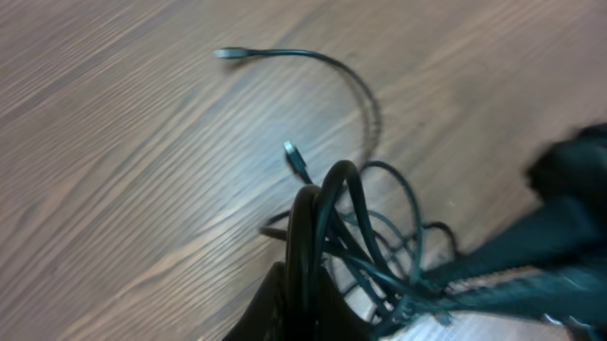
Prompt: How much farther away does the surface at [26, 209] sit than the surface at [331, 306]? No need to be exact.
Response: 23 cm.

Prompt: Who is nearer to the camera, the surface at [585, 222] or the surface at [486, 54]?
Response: The surface at [585, 222].

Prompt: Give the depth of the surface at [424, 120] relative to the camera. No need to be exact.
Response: 33 cm.

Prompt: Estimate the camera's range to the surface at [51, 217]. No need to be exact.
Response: 30 cm.

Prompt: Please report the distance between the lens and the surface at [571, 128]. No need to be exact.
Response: 34 cm.

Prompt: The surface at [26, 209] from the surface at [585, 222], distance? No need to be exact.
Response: 42 cm.

